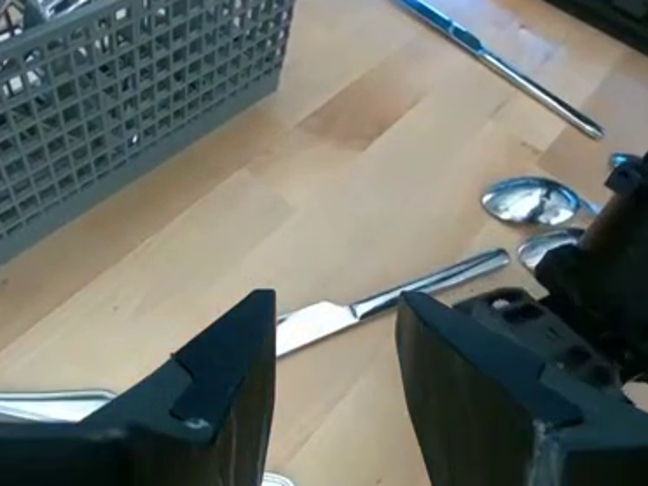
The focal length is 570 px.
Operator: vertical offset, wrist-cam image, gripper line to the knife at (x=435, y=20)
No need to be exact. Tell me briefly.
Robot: Should be 52 millimetres up.
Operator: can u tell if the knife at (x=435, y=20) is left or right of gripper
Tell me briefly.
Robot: Looks like right.
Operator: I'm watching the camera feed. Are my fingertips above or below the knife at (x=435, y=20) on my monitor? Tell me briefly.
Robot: In the image, the fingertips are below the knife at (x=435, y=20).
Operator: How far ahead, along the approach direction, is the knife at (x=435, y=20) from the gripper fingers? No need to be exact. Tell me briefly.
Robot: Around 415 millimetres forward.
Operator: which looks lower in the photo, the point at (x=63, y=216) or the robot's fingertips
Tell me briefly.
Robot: In the photo, the robot's fingertips appear lower than the point at (x=63, y=216).
